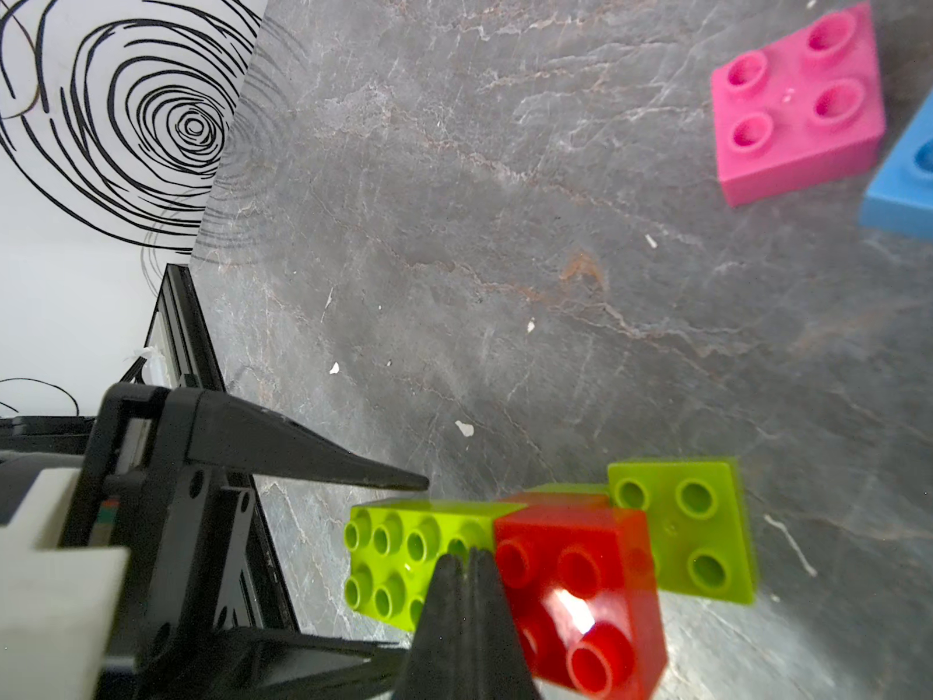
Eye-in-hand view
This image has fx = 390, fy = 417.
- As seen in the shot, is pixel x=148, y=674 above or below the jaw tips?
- Below.
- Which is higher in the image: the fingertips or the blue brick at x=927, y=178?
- The blue brick at x=927, y=178.
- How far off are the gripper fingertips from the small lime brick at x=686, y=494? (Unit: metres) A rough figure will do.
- 0.06 m.
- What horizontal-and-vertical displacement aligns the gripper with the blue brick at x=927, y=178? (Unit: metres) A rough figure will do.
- 0.10 m right; 0.08 m up.
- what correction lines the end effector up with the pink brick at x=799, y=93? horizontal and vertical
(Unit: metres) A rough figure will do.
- 0.08 m right; 0.10 m up.
